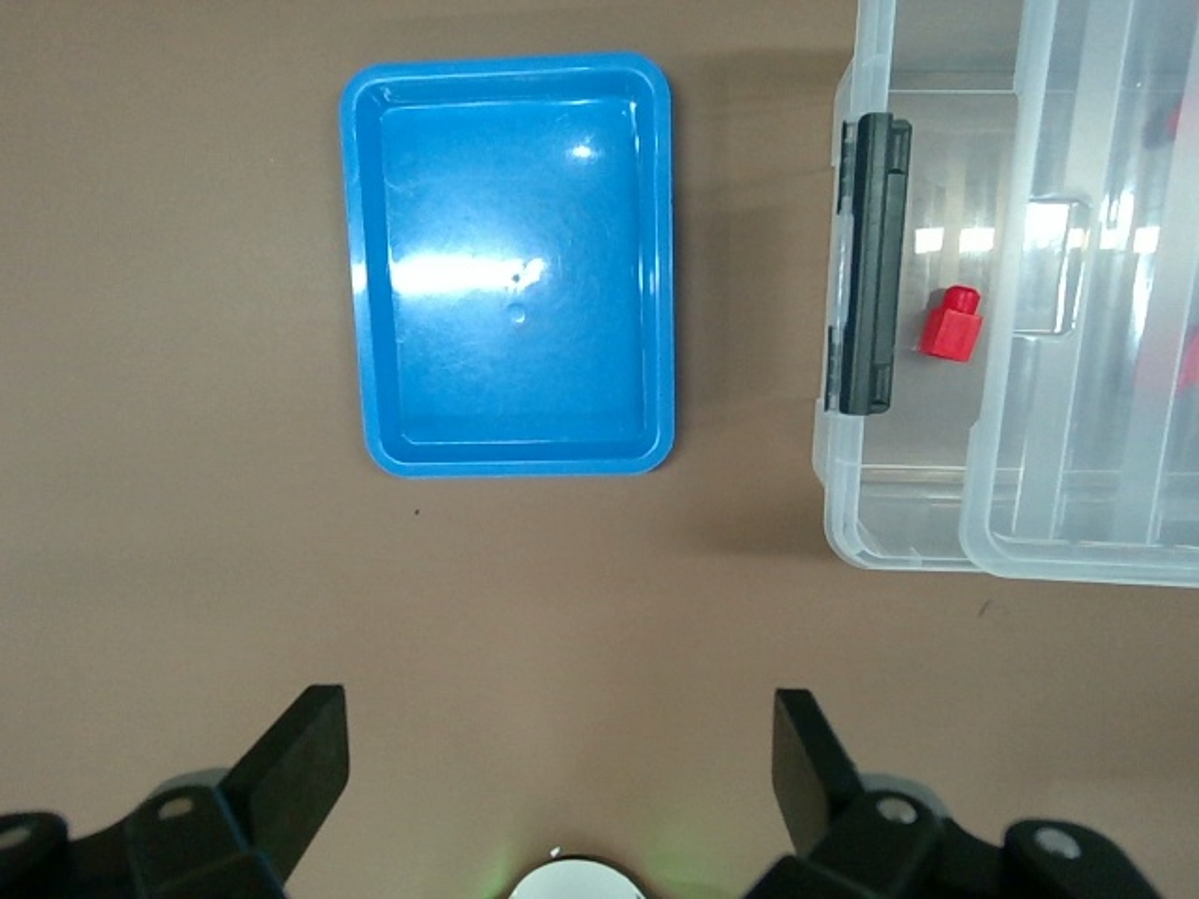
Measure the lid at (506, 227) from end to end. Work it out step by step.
True size: about 32.8 cm
Opposite edges: (504, 60), (511, 474)
Apparent size = sqrt((511 - 504)^2 + (474 - 60)^2) = 414 px
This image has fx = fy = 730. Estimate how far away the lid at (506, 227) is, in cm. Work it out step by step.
Depth = focal length * true size / apparent size = 730 * 32.8 / 414 = 57.8 cm
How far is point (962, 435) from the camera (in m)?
0.62
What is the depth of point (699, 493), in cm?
64.4
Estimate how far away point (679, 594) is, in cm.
66.1
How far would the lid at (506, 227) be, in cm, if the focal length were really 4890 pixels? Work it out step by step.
Depth = focal length * true size / apparent size = 4890 * 32.8 / 414 = 387.4 cm
